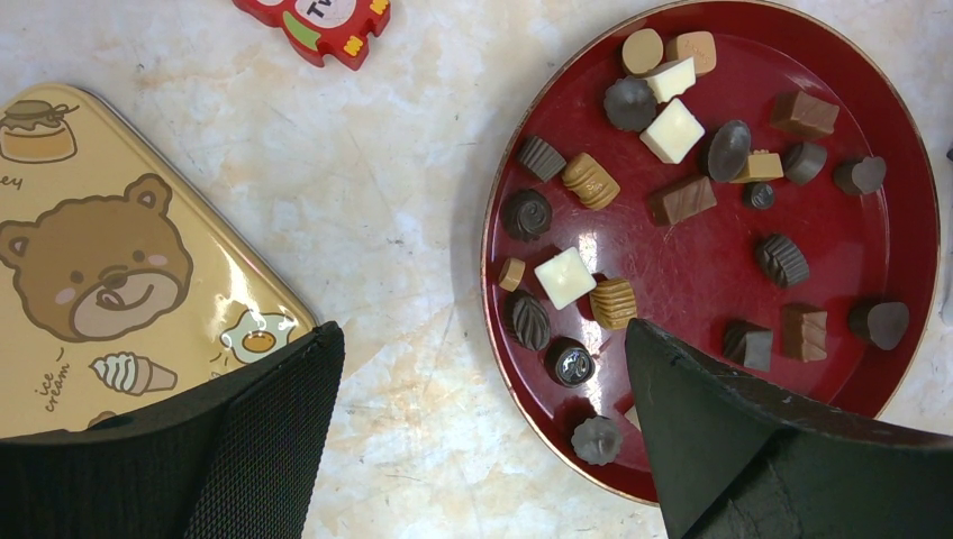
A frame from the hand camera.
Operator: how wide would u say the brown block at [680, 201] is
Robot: 2.2 cm.
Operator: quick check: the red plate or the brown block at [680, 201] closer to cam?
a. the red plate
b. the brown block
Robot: b
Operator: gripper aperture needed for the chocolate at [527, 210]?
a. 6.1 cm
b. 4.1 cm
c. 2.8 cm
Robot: c
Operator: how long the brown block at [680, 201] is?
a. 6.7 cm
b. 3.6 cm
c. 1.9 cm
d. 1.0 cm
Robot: b
